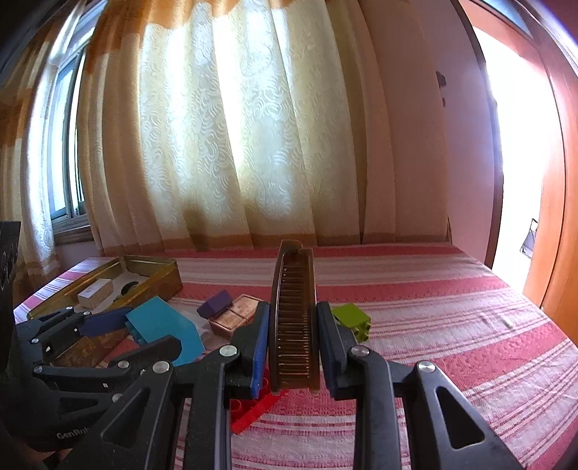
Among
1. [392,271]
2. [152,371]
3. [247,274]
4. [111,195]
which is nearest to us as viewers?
[152,371]

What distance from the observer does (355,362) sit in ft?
0.227

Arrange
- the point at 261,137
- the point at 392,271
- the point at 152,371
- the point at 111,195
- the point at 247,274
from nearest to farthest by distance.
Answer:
the point at 152,371 < the point at 392,271 < the point at 247,274 < the point at 261,137 < the point at 111,195

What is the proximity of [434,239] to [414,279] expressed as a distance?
0.772ft

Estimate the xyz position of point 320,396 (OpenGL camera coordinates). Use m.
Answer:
(0.027, -0.138, -0.156)

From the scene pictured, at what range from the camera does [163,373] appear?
0.058m

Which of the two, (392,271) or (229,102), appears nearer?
(392,271)

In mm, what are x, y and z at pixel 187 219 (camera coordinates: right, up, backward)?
(-260, 42, -530)

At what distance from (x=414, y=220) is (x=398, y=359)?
1.278 ft

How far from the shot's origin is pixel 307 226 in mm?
504

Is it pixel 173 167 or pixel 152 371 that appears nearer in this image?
pixel 152 371

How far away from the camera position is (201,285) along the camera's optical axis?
1.216 feet

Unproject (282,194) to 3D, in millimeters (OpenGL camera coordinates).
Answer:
(-13, 89, -480)

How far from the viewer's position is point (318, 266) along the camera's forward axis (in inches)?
16.44

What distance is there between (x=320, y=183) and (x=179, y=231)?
363 mm

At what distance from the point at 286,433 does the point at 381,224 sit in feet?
1.517

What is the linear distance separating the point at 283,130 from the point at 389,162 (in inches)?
9.21

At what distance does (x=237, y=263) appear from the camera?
462 millimetres

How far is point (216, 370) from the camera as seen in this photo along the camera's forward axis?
0.064m

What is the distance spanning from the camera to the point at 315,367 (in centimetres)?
9.1

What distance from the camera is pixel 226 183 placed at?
472 mm

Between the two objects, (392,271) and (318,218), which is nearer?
(392,271)

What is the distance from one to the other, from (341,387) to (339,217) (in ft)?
1.493
